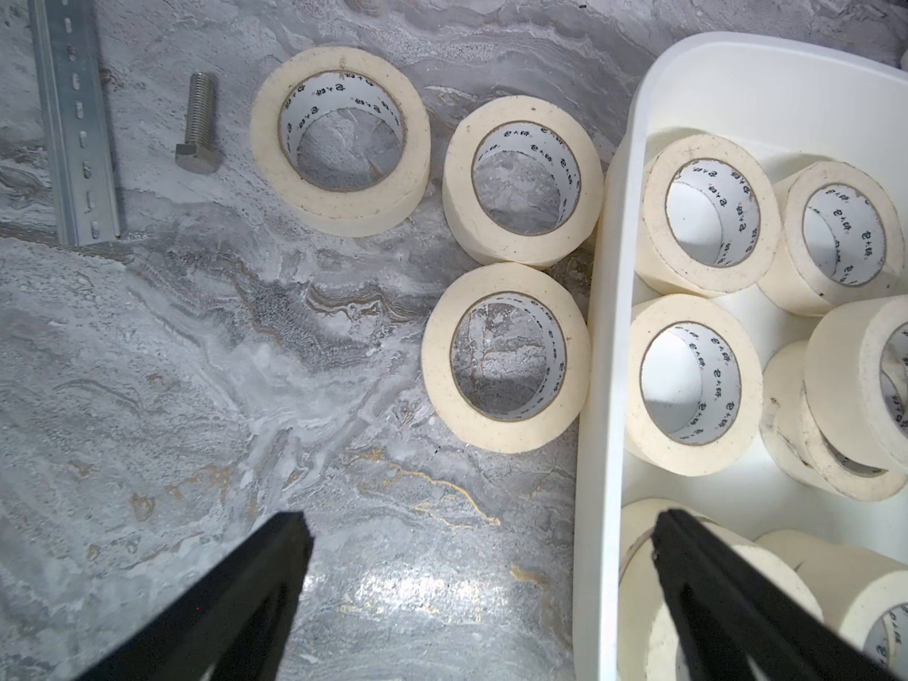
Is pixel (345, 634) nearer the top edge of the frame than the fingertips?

no

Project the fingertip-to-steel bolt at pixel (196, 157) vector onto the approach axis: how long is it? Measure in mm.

204 millimetres

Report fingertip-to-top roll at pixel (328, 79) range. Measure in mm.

282 millimetres

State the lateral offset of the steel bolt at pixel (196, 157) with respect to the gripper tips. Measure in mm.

185 millimetres left

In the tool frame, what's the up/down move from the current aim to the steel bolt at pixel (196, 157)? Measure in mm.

64 millimetres up

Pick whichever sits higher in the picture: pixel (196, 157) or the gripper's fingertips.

pixel (196, 157)

